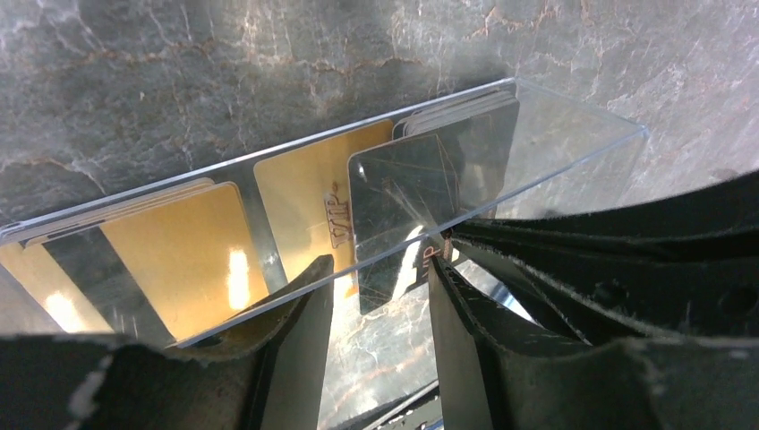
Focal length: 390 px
The off-center distance of the card at (302, 176) from the gripper centerline is 28 mm left.
Along where the gripper points, the separation between its tips and the card at (302, 176) is 18 mm.
